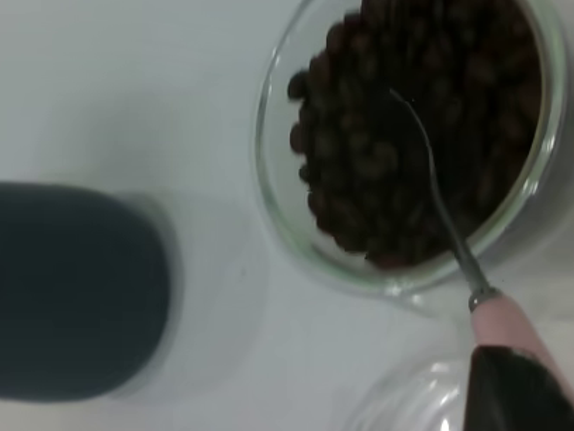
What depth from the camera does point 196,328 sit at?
34.9 cm

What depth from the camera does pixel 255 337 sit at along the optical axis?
12.86 inches

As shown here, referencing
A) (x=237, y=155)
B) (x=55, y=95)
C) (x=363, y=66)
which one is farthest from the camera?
(x=55, y=95)

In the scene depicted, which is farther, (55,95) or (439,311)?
(55,95)

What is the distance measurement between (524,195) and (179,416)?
21.1 cm

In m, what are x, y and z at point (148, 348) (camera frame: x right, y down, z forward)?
(-0.058, 0.056, 0.359)

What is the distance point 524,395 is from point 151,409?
10.69 inches

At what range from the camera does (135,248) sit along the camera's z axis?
0.352 m

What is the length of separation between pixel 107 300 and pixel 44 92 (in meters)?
0.167

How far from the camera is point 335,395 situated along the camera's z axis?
298mm

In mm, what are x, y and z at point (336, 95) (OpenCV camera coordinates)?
(13, -31, 223)

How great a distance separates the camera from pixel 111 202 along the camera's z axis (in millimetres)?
364

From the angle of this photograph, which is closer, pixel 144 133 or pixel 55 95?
pixel 144 133

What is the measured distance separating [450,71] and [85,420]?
0.262 m

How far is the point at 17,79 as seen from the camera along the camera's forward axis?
473mm

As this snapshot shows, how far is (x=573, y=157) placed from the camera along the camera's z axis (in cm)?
19.9

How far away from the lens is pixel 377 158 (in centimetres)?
21.4

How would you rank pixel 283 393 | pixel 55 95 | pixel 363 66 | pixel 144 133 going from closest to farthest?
1. pixel 363 66
2. pixel 283 393
3. pixel 144 133
4. pixel 55 95

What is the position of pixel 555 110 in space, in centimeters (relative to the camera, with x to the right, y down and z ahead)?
(5.4, -2.1, 17.7)

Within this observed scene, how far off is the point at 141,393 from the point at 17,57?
21.9cm

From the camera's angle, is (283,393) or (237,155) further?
(237,155)

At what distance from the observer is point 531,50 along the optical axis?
7.24 inches

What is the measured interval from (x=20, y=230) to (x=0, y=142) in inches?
7.21
